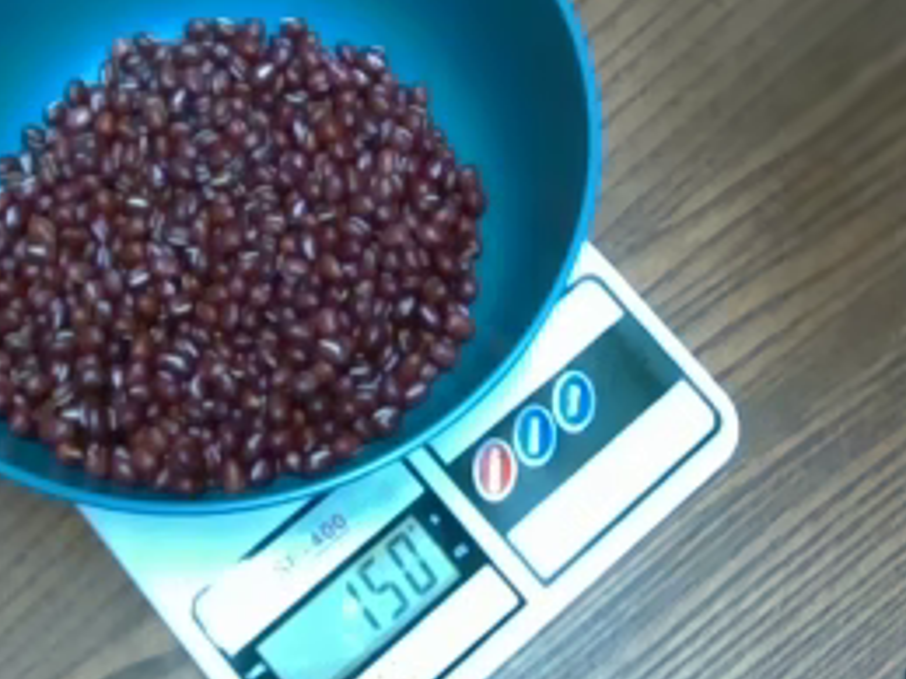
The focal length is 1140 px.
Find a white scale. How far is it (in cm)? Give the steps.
Location: (348, 600)
Opposite edges: (200, 667), (649, 316)
Size in the image = √((649 − 200)² + (667 − 316)²) = 570 px
Real size ≈ 15.1 cm
Depth = focal length × real size / size in the image = 1140 × 15.1 / 570 = 30.2 cm
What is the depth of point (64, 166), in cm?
29.8
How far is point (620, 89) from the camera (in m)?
0.355
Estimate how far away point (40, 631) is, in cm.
30.7
